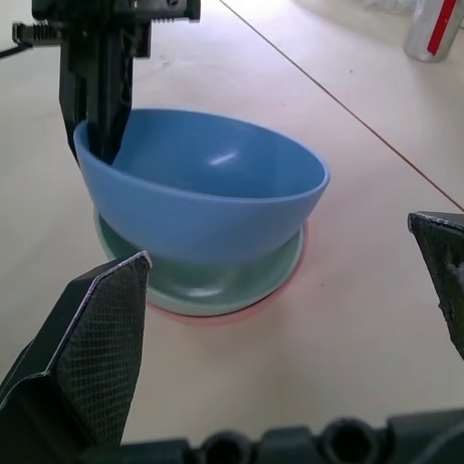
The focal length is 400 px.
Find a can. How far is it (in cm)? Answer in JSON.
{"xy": [437, 18], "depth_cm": 42.2}
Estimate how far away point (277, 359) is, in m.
0.255
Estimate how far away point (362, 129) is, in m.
0.394
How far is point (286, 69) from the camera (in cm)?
44.8
